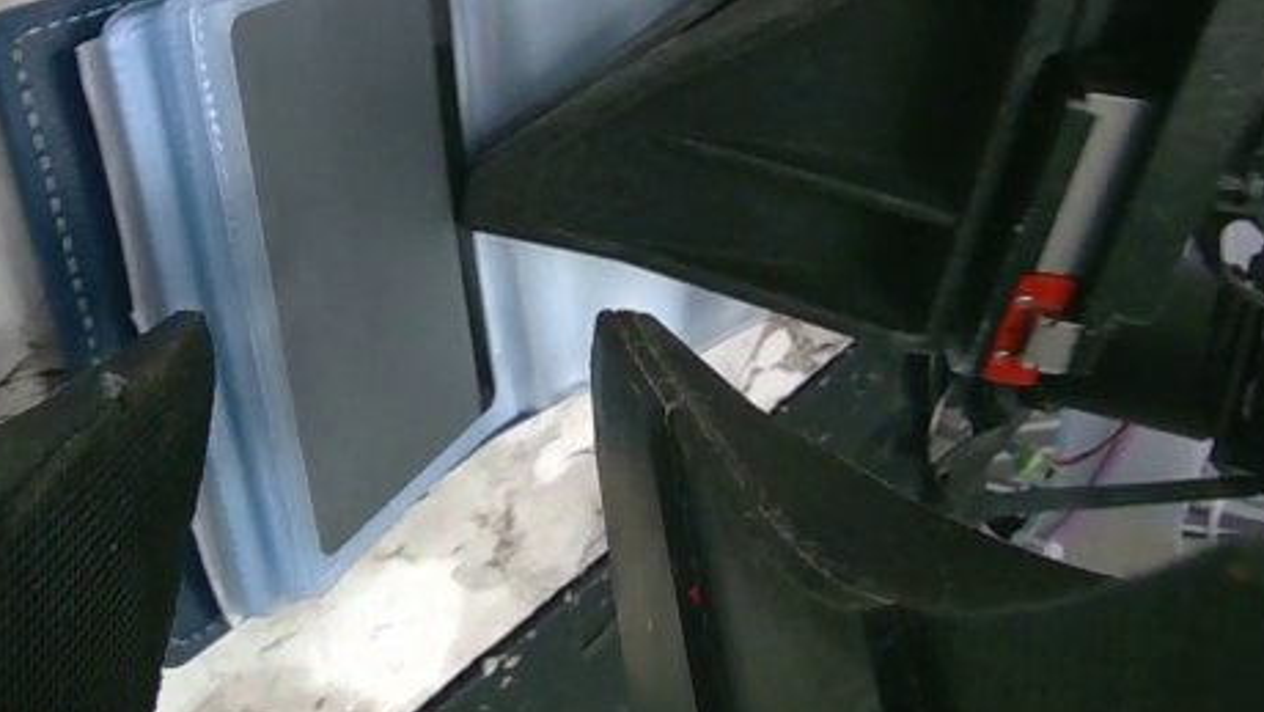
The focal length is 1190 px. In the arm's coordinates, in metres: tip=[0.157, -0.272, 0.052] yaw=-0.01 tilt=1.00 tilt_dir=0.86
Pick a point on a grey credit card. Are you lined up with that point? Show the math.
Grey credit card: at (347, 70)
Where the gripper would land if it went straight down: (249, 289)
Offset right in the picture ≈ 0.021 m
Offset up in the picture ≈ 0.030 m
Picture right, in the arm's axes = (cos(yaw), sin(yaw)) = (cos(-0.01), sin(-0.01)) = (1.000, -0.010)
Picture up, in the arm's axes = (-sin(yaw), cos(yaw)) = (0.010, 1.000)
Move = offset right × picture right + offset up × picture up = 0.021 × (1.000, -0.010) + 0.030 × (0.010, 1.000) = (0.021, 0.030) m
New position = tip + move = (0.157, -0.272) + (0.021, 0.030) = (0.178, -0.242) m
Distance to move = √(0.021² + 0.030²) = 0.037 m
Lined up (within 0.02 m)? 0.037 ≥ 0.02, so no
